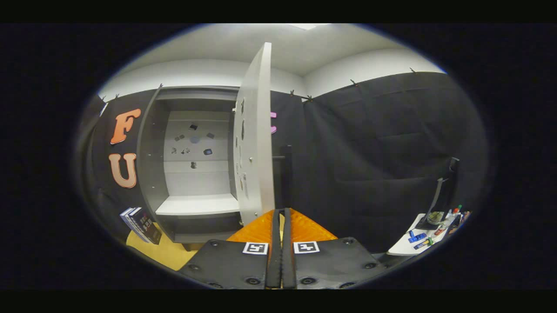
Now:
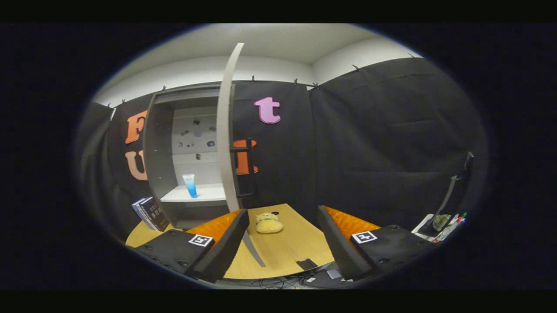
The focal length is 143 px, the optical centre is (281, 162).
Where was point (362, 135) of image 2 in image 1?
[354, 147]
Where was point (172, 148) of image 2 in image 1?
[164, 154]
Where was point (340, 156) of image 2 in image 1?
[332, 167]
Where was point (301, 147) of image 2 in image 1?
[294, 158]
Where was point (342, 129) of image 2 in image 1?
[335, 141]
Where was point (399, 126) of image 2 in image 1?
[390, 139]
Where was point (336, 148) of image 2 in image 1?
[328, 159]
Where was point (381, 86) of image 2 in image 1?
[375, 102]
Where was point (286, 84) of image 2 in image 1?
[283, 94]
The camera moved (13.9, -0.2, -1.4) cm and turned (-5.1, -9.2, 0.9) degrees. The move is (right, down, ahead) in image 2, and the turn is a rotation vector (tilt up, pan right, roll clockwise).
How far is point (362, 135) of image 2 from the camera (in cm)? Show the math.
Match in image 1: (354, 147)
Lens distortion: too large to triangulate
Depth by eye ≈ 94.4 cm
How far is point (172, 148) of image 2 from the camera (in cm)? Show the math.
Match in image 1: (164, 154)
Lens distortion: too large to triangulate
Depth by eye ≈ 69.5 cm
